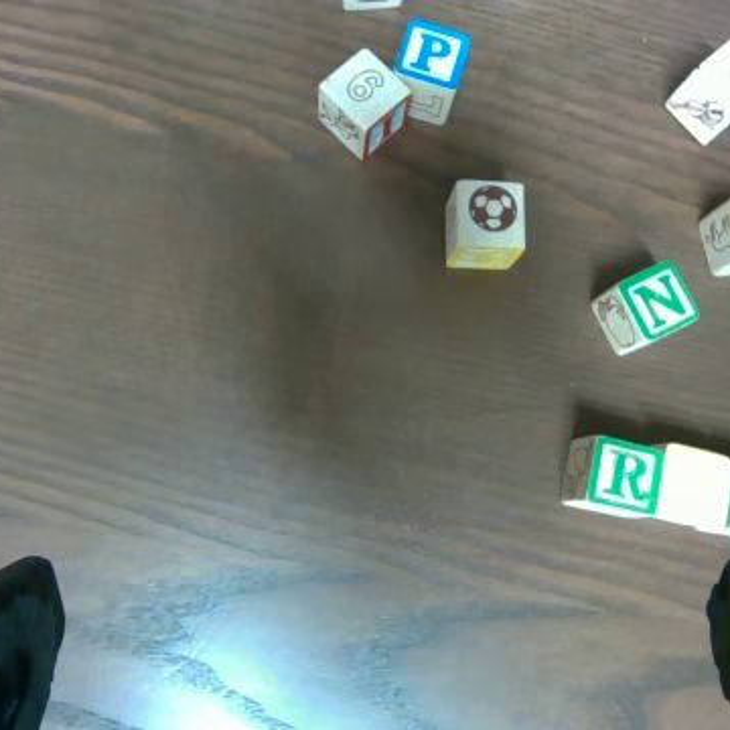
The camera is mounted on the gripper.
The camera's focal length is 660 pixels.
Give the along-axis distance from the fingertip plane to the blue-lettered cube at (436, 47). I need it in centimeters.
approx. 25.9 centimeters
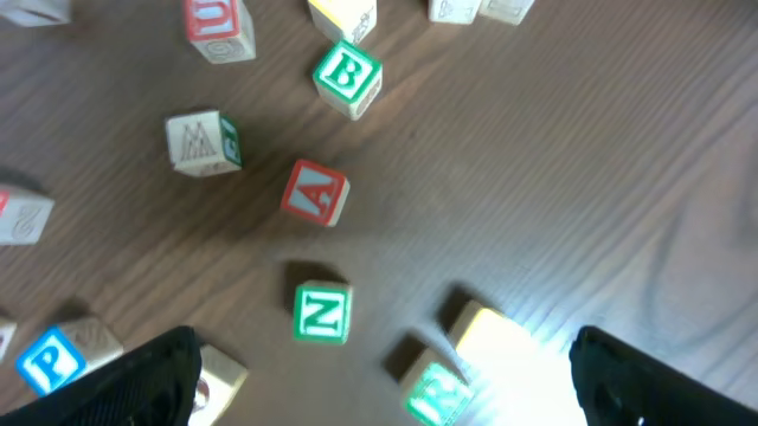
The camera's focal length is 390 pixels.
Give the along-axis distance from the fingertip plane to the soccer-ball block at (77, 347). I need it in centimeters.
approx. 8.5 centimeters
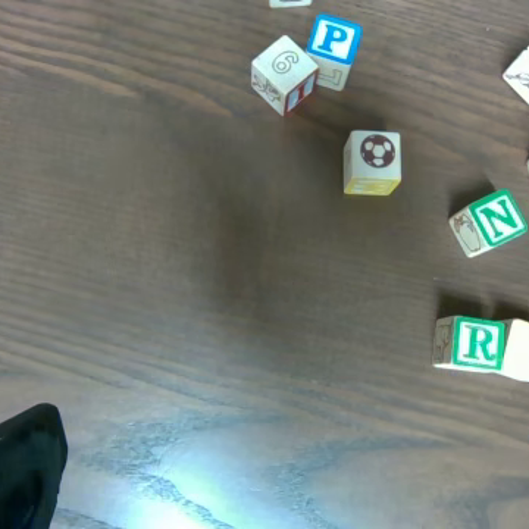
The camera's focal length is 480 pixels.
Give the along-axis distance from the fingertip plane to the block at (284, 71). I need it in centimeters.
approx. 24.0 centimeters
